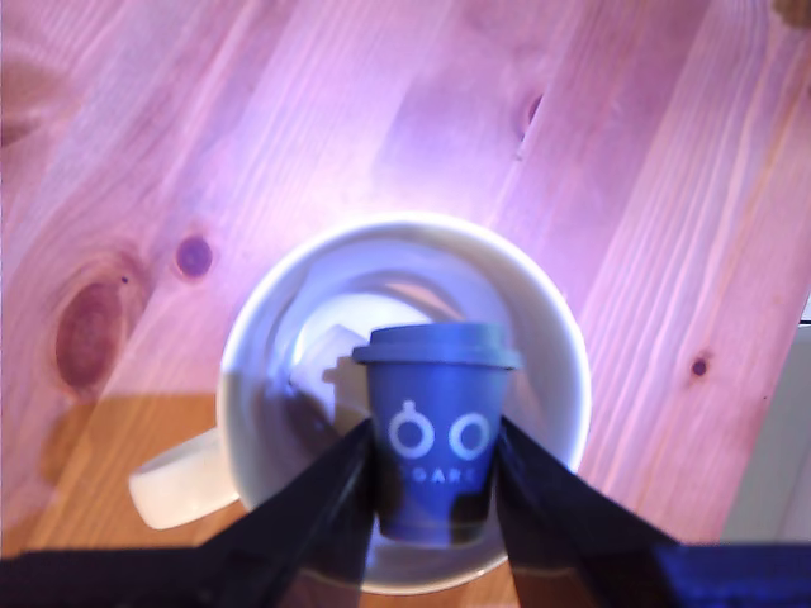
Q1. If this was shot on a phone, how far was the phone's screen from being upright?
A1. Roughly 80 deg.

